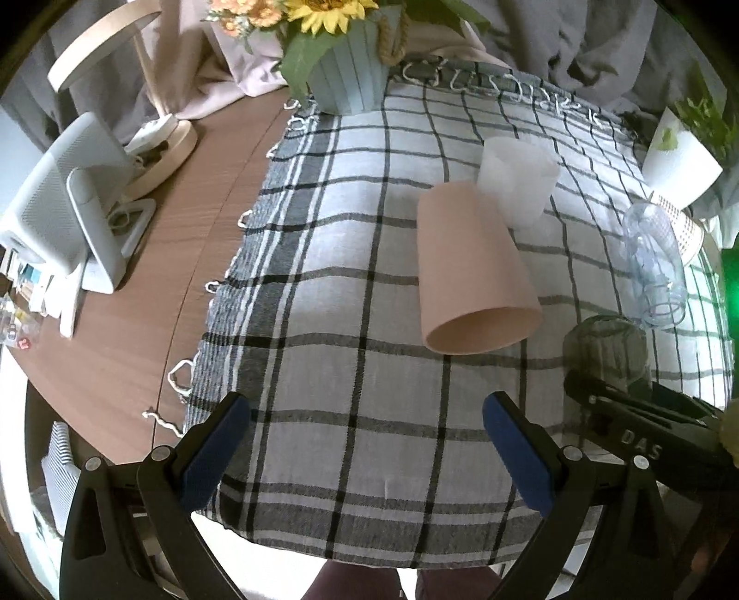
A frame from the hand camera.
The spot at pixel [228, 219]: how much farther than the spot at pixel [441, 513]? Answer in a sentence. Answer: It's 4.4in farther away.
Is the spot at pixel [526, 344] nearer to the camera than the spot at pixel [348, 130], or the other way round? Answer in a sentence. Answer: Pretty sure it's the spot at pixel [526, 344].
Which is the closer of the two, the spot at pixel [358, 130] or the spot at pixel [587, 307]? Answer in a sentence. Answer: The spot at pixel [587, 307] is closer to the camera.
Between the spot at pixel [587, 307] and the spot at pixel [228, 219], how far is it? Tell me briefly. Answer: Approximately 14.2in.
